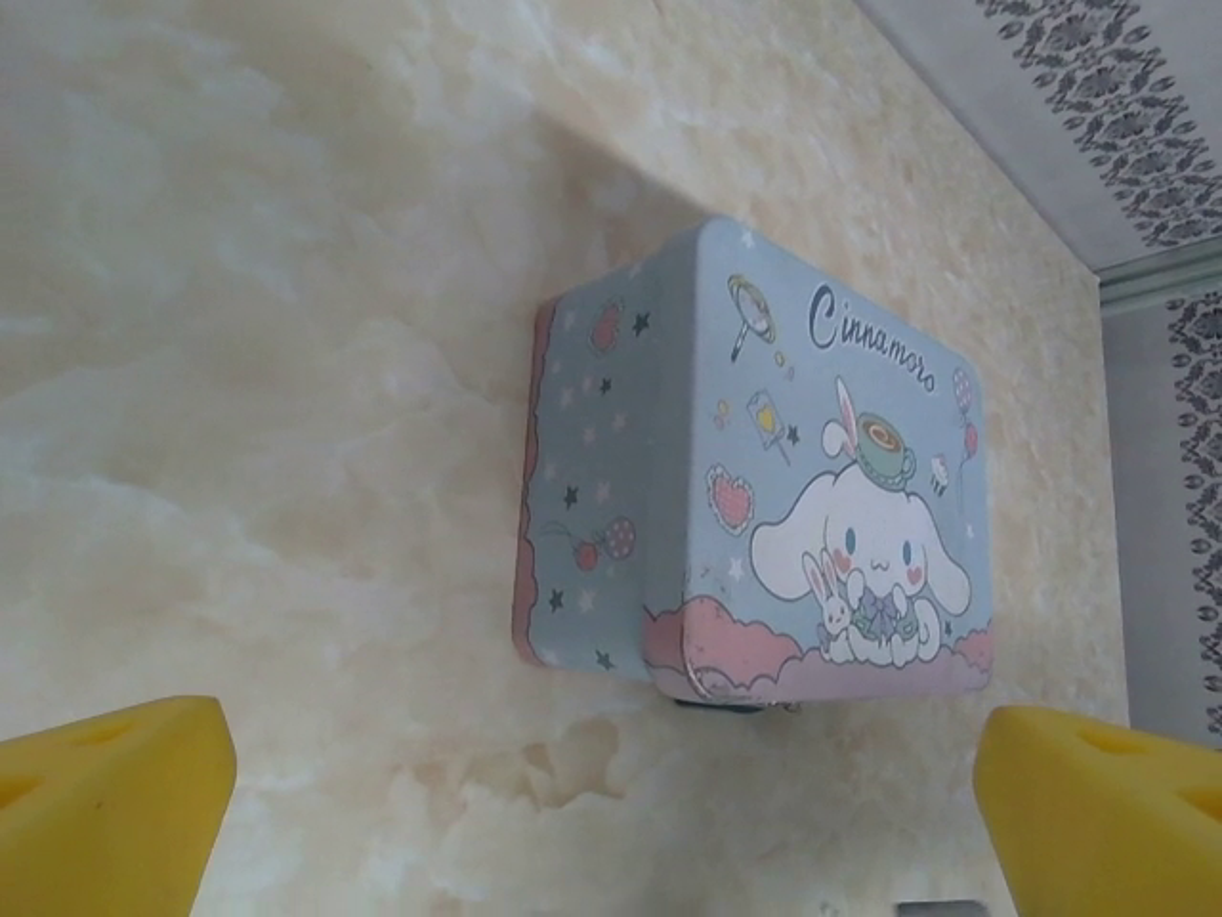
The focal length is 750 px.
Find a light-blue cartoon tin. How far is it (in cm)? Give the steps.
Location: (764, 478)
Edges: (752, 234), (752, 705)
Size in pixels = 705 - 234 = 471 px
Real size: about 12.7 cm
Distance from the camera = focal length * real size / size in pixels = 750 * 12.7 / 471 = 20.2 cm
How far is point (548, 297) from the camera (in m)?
0.259
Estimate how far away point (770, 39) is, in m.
0.376
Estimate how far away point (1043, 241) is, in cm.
61.6
